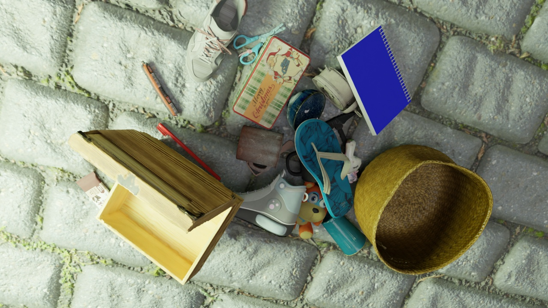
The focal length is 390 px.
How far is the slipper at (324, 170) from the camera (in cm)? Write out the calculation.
Opposite edges: (304, 121), (348, 211)
True size across the view ≈ 24.4 cm
Size in pixels = √((348 - 304)² + (211 - 121)²) = 100 px
Depth = focal length × true size / size in pixels = 390 × 24.4 / 100 = 95.2 cm
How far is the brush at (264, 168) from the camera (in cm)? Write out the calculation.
Opposite edges: (250, 169), (294, 146)
True size across the view ≈ 13.0 cm
Size in pixels = √((294 - 250)² + (169 - 146)²) = 50 px
Depth = focal length × true size / size in pixels = 390 × 13.0 / 50 = 101.4 cm
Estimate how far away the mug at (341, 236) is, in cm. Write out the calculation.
Opposite edges: (326, 214), (362, 248)
True size across the view ≈ 13.6 cm
Size in pixels = √((362 - 326)² + (248 - 214)²) = 50 px
Depth = focal length × true size / size in pixels = 390 × 13.6 / 50 = 106.1 cm
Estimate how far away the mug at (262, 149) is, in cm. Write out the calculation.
Opposite edges: (264, 129), (254, 173)
True size across the view ≈ 11.3 cm
Size in pixels = √((264 - 254)² + (173 - 129)²) = 45 px
Depth = focal length × true size / size in pixels = 390 × 11.3 / 45 = 97.9 cm
